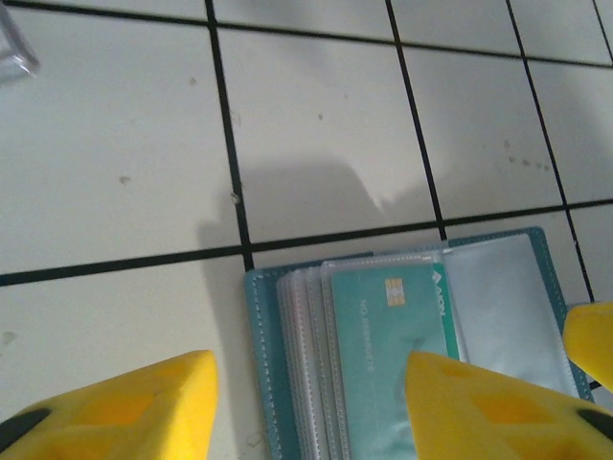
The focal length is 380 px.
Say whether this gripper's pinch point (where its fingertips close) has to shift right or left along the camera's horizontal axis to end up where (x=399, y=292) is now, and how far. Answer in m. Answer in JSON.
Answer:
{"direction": "right", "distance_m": 0.038}

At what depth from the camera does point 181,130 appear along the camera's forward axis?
15.0cm

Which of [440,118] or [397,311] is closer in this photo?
[397,311]

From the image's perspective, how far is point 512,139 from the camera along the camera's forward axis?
22.2 cm

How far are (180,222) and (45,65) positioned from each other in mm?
75

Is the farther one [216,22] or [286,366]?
[216,22]

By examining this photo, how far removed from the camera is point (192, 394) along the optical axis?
7.5 centimetres

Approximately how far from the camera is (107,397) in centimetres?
7.0

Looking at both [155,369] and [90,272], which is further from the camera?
[90,272]

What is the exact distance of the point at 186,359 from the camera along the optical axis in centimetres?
8.4

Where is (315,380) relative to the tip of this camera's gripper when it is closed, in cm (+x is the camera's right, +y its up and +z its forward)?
(0.3, -2.0, 4.5)

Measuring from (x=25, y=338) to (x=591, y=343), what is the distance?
177 millimetres

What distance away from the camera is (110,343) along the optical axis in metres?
0.127

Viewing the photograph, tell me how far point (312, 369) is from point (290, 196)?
2.75 inches

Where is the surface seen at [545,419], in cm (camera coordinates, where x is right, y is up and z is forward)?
(4.2, -3.2, 6.5)

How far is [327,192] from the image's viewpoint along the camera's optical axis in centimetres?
16.9

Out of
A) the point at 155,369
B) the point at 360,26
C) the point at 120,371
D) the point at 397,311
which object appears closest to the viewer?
the point at 155,369

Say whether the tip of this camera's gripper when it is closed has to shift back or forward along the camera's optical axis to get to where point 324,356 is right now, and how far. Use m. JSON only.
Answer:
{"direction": "forward", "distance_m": 0.047}

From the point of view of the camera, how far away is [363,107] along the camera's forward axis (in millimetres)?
186

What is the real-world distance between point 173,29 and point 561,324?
0.235 metres

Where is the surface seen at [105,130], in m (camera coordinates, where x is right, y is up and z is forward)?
(-0.074, 0.038, 0.140)

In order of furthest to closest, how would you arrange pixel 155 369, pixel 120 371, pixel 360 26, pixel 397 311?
pixel 360 26 → pixel 397 311 → pixel 120 371 → pixel 155 369

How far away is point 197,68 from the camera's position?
0.519 feet

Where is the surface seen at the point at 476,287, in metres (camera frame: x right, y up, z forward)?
(0.082, -0.026, 0.180)

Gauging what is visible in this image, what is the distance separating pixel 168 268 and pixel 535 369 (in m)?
0.178

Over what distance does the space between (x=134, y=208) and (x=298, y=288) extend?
0.067m

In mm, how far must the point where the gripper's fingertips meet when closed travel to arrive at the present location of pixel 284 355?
48
